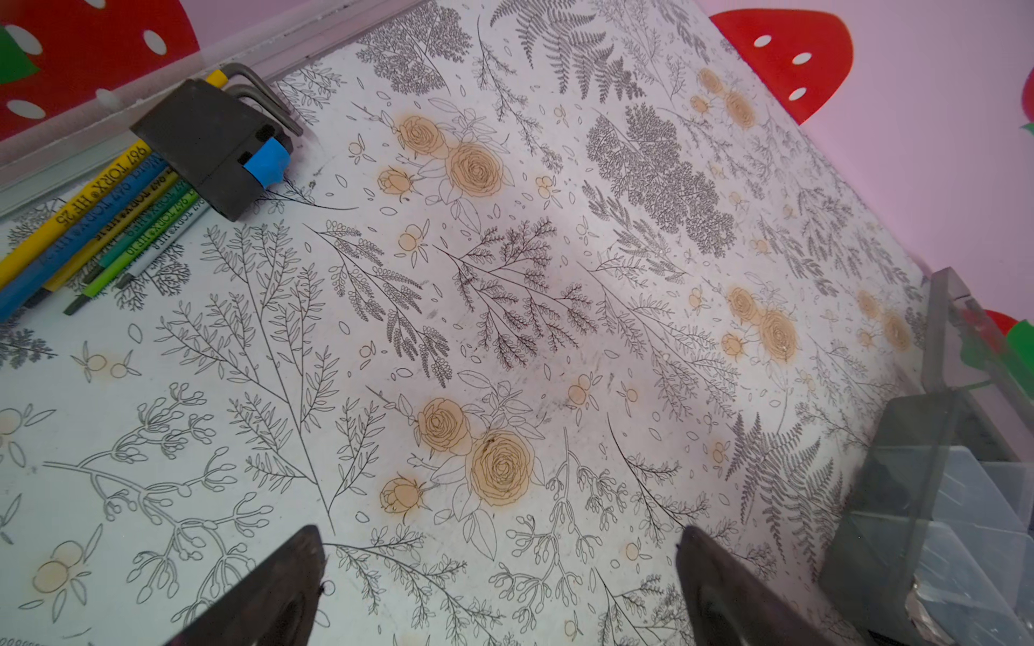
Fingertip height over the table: 11.0 cm
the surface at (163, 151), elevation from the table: 2.4 cm
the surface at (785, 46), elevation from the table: 1.6 cm
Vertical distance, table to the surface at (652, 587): 0.0 cm
